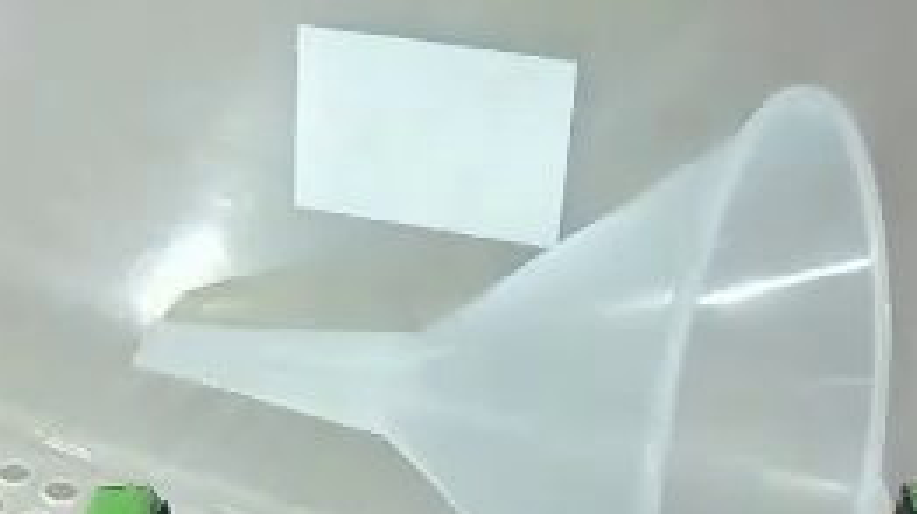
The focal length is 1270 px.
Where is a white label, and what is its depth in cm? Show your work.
Pixel: (418, 131)
Opposite edges: (298, 120), (565, 154)
Apparent size = √((565 − 298)² + (154 − 120)²) = 269 px
Real size ≈ 5.0 cm
Distance from the camera = focal length × real size ÷ apparent size = 1270 × 5.0 ÷ 269 = 23.6 cm
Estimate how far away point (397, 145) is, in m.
0.229
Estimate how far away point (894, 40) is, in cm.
20.4
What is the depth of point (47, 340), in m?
0.264
